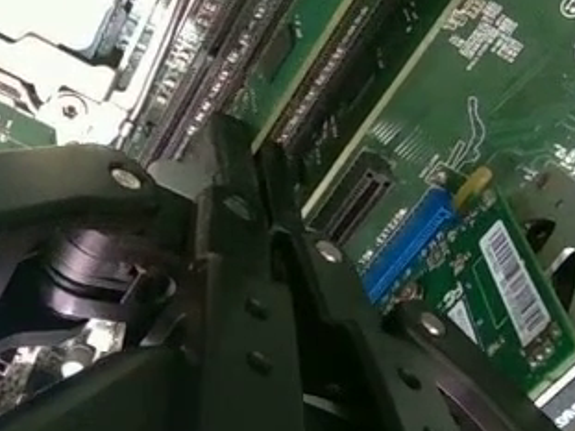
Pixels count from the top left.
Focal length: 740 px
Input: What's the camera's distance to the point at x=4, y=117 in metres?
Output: 0.180m
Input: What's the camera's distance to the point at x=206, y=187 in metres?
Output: 0.129m
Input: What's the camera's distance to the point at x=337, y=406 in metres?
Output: 0.100m
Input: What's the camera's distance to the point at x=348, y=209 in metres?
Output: 0.188m
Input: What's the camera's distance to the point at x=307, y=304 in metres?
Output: 0.116m
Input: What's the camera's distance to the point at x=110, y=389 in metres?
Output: 0.079m
